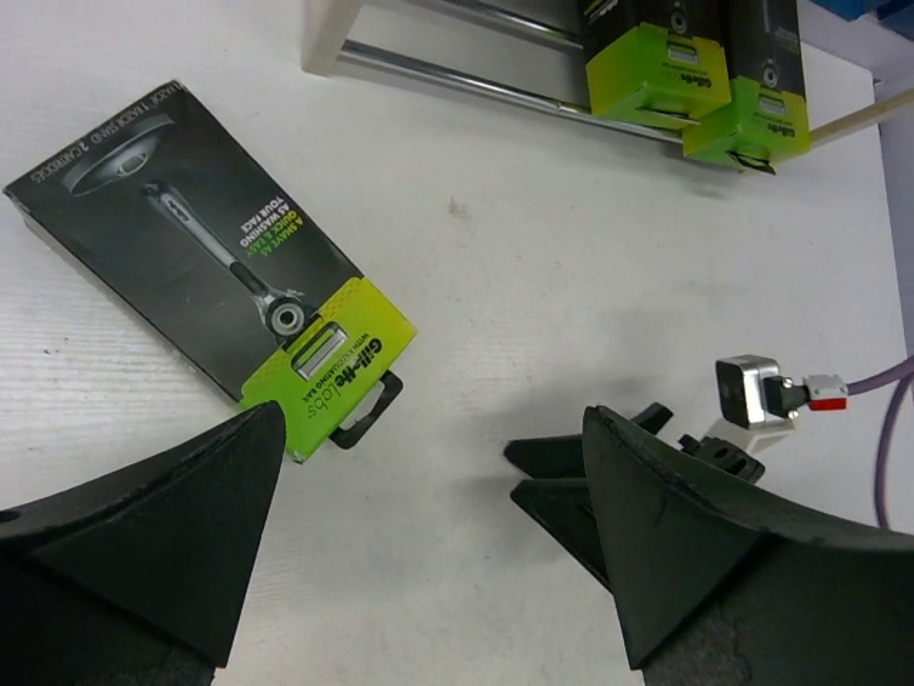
**Say the depth of the black-and-lime box at column 157, row 200. Use cm.**
27 cm

**Judging by the image, how wide do you think the black-and-lime box at column 157, row 200 is? Use cm.**
9 cm

**Please tell me how long the black-and-lime box at column 157, row 200 is. Use cm.**
20 cm

